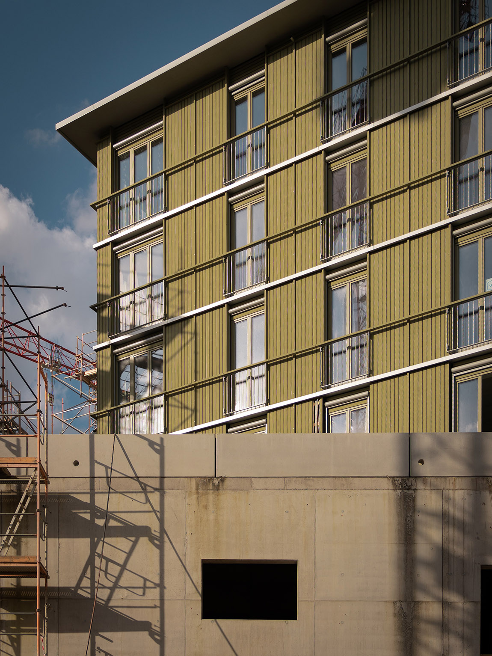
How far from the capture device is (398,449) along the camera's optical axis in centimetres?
1728

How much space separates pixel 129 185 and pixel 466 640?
1793cm

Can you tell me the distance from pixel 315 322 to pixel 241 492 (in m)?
7.43

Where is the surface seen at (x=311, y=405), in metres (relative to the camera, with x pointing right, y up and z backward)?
(1.77, -2.07, -23.36)

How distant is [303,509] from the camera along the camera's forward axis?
56.6 ft

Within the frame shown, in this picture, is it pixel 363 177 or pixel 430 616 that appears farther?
pixel 363 177

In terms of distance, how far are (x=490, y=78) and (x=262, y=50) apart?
729 centimetres

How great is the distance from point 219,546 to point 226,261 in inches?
413

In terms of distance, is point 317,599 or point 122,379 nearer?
point 317,599

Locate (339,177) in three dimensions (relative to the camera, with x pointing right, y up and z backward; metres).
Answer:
(2.61, 4.19, -24.27)

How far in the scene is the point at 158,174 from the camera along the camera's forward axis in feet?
90.3

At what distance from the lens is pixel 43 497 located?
1736cm

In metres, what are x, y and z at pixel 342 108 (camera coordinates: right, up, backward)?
(2.69, 6.14, -24.33)

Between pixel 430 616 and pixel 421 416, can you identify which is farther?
pixel 421 416

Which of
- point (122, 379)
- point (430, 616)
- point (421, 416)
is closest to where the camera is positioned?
point (430, 616)

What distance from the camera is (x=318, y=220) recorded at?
24.1 metres

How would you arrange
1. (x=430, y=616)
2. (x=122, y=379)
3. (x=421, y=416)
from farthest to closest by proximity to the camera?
(x=122, y=379), (x=421, y=416), (x=430, y=616)

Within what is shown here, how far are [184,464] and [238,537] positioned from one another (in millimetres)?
1814

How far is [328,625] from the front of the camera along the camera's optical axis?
16.8m

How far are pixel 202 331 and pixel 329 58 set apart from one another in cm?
867

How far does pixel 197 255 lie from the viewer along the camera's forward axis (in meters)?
26.3

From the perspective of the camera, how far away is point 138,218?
28.1m

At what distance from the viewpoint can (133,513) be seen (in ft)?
57.4
